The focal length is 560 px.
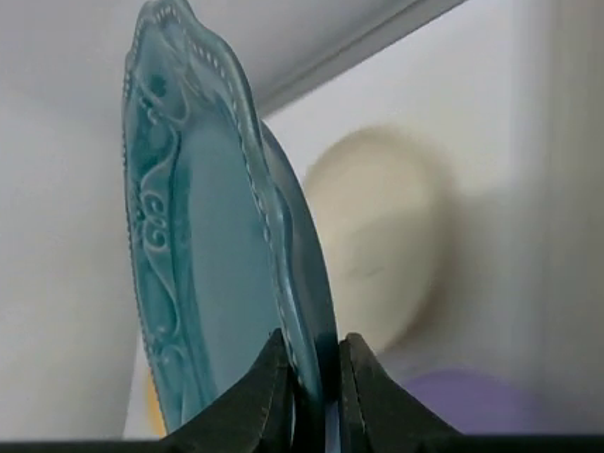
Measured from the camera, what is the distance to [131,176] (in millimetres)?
254

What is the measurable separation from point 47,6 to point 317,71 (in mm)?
344

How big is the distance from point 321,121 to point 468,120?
201 millimetres

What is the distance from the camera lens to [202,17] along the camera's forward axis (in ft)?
2.155

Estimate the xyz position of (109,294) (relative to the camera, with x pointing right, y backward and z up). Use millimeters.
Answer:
(-311, -902, -111)

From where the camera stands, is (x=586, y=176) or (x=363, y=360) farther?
(x=586, y=176)

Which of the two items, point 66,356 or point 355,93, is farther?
point 66,356

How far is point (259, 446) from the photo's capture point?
71 mm

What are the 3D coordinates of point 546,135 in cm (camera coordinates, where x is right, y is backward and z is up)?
(15.4, -34.4, 5.7)

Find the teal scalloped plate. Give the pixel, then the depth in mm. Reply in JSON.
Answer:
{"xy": [196, 228], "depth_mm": 246}

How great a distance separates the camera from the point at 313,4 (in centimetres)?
59.7

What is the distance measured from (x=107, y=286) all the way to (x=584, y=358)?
0.774 m

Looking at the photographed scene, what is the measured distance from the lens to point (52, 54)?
2.568 ft

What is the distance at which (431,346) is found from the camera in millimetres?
373

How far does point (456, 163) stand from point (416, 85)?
0.099m

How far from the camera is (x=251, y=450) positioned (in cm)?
6.7

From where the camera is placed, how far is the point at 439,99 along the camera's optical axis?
43.1cm
